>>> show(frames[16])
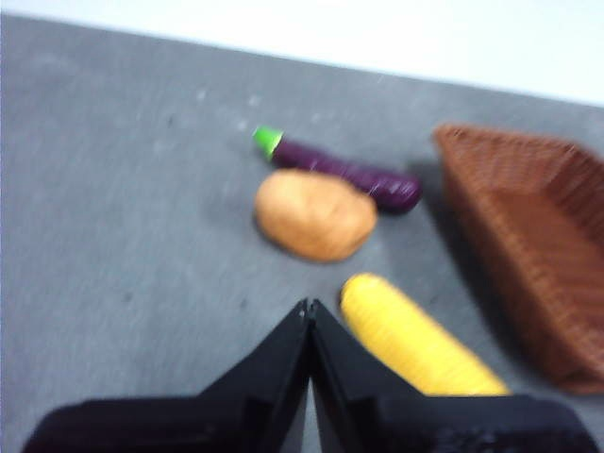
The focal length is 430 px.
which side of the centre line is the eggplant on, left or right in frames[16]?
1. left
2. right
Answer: 2.
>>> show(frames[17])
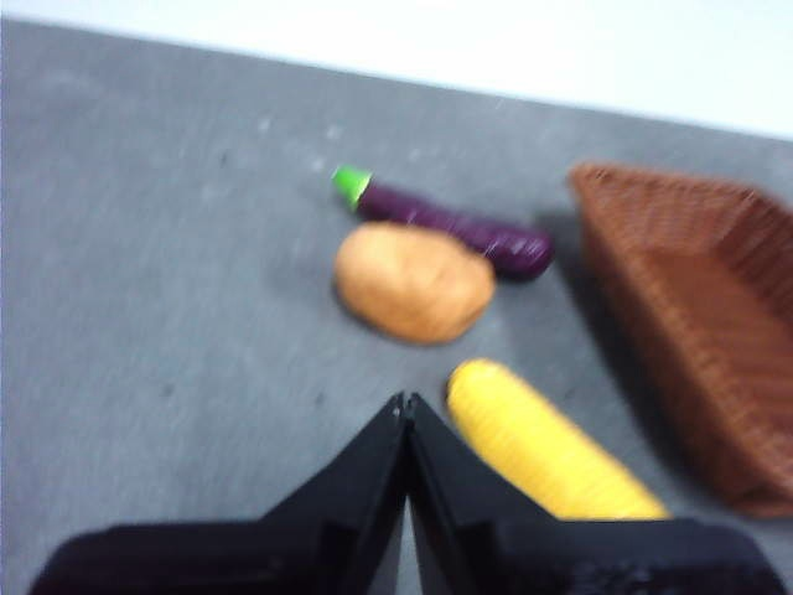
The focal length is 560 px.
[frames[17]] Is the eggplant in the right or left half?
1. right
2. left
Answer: 1.
